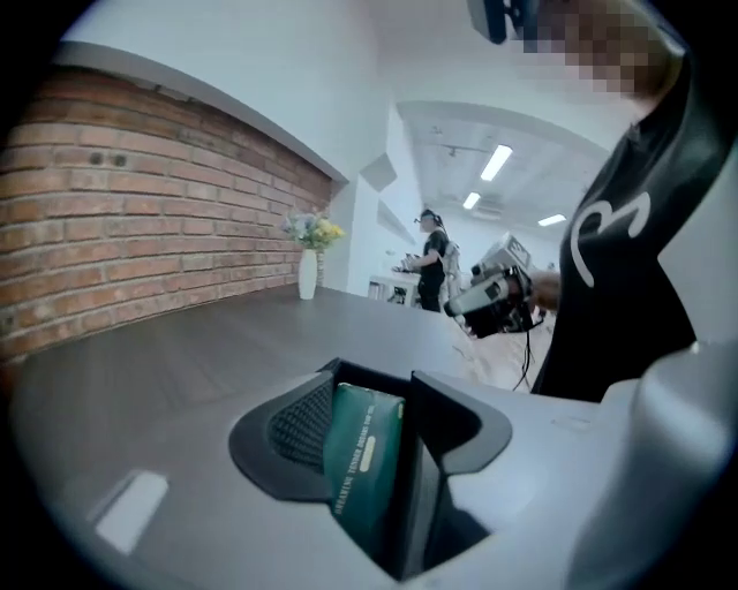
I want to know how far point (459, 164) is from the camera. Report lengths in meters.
2.701 m.
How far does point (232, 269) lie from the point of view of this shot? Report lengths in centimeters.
55.9 cm.
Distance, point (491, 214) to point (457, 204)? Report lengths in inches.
38.1 in.
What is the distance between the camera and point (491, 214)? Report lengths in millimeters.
3841 mm.
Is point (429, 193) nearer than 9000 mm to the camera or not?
Yes.
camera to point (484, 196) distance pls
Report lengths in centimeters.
365.9 cm.
